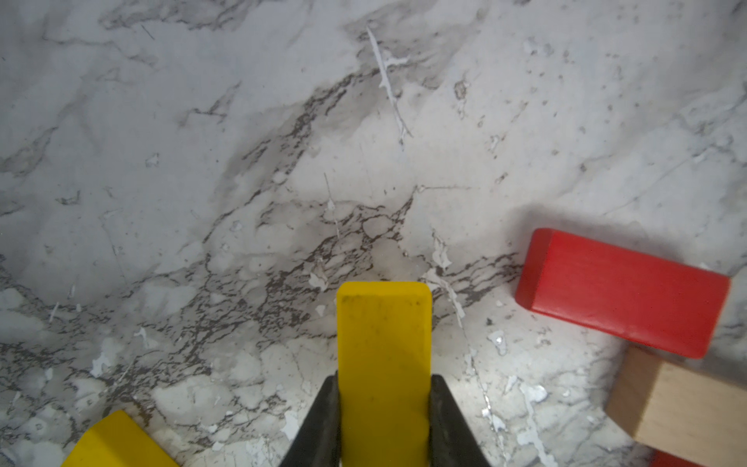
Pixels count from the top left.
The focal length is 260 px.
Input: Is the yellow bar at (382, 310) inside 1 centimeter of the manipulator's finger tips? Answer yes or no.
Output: no
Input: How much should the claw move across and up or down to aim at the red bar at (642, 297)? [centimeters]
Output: right: 9 centimeters / up: 3 centimeters
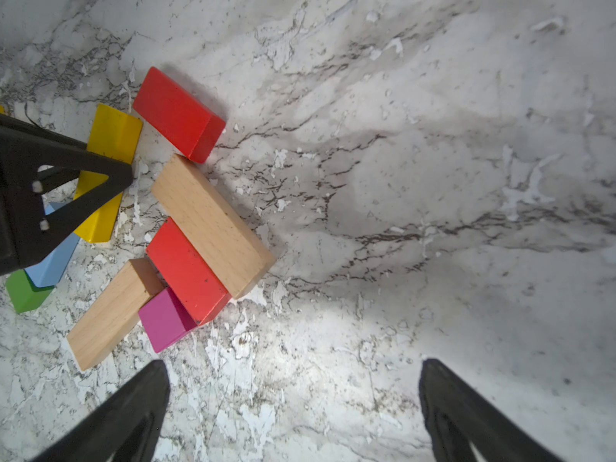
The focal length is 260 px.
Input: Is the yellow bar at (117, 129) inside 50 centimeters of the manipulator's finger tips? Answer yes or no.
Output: yes
